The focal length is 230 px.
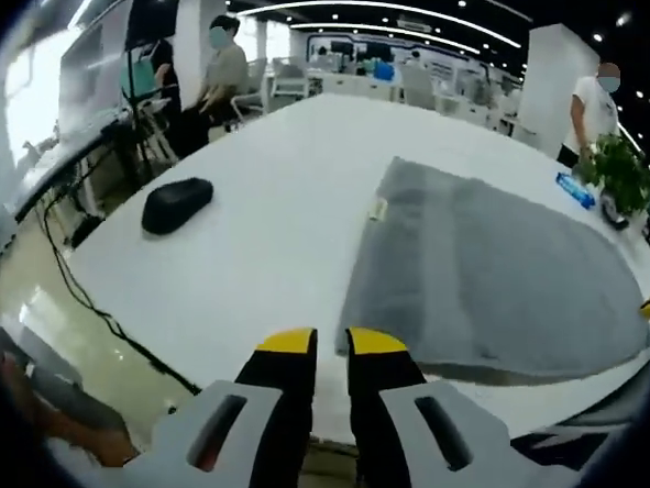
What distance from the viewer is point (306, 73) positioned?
2.011m

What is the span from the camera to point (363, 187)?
0.304 metres

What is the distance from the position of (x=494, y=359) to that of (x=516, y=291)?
0.304ft

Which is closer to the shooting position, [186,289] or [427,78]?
[186,289]

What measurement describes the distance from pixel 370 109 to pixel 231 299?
0.834 m

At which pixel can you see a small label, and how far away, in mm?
[378, 208], 266 mm

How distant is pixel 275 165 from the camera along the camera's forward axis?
346mm

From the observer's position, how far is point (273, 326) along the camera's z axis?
157mm

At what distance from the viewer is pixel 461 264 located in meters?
0.207

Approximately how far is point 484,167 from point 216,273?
549 millimetres

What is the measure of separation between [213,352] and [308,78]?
272.2 centimetres

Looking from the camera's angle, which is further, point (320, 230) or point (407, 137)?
point (407, 137)

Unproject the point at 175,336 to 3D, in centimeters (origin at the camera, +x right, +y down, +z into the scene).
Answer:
(-11.2, 7.1, 13.9)

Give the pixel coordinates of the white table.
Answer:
(284, 195)

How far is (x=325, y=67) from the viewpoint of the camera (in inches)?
164.51

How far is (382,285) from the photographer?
0.186 meters

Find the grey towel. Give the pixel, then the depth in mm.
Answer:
(482,272), 198 mm

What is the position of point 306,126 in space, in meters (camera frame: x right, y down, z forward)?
(-0.046, -0.286, 0.519)

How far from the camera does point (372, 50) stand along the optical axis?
148.96 inches
